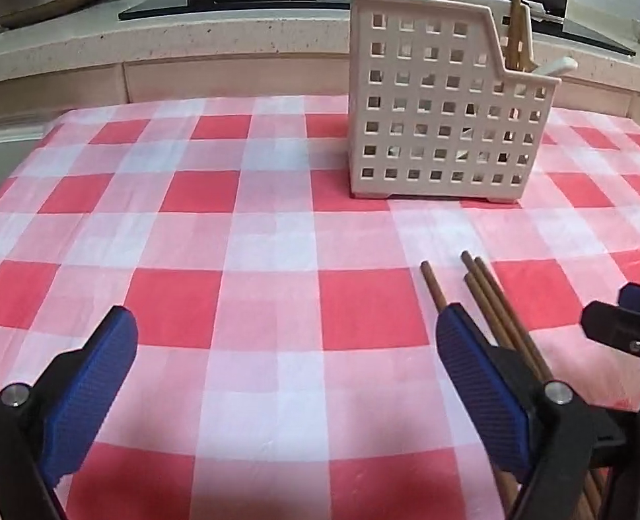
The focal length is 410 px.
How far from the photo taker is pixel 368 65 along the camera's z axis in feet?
0.74

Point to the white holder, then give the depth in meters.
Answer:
(440, 96), 0.239 meters

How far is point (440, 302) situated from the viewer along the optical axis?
0.733 feet

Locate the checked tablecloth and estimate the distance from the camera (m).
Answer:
[261,229], 0.268 m

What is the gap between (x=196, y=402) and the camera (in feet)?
0.58

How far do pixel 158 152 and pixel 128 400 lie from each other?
0.24 m

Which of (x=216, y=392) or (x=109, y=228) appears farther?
(x=109, y=228)

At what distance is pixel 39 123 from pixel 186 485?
1.746ft

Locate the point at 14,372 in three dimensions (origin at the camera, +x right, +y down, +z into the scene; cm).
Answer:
(-16.2, 6.9, 17.1)

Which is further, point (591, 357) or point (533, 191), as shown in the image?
point (533, 191)

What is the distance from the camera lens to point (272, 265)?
9.62 inches

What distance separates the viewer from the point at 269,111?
1.347ft

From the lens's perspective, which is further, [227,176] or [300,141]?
[300,141]

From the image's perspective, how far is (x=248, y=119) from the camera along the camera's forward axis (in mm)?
397

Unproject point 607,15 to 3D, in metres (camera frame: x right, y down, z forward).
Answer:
(0.909, -0.690, 0.845)

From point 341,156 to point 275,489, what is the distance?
10.68 inches

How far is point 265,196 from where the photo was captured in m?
0.30

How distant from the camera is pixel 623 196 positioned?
12.42 inches

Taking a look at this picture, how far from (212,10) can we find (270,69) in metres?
0.12
